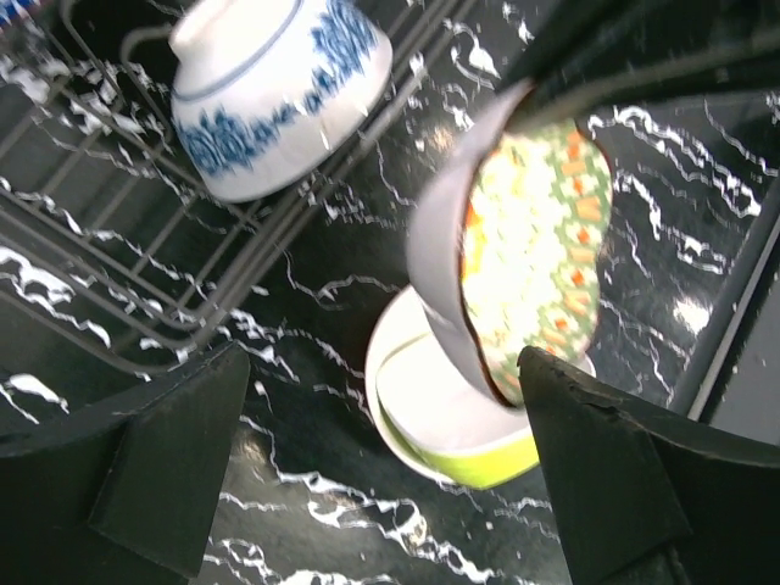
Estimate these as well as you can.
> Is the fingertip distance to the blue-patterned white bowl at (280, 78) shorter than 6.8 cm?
No.
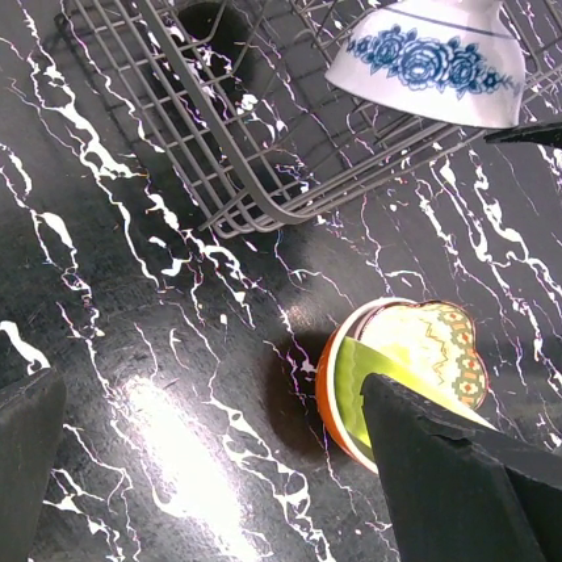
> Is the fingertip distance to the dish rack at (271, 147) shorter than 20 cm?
No.
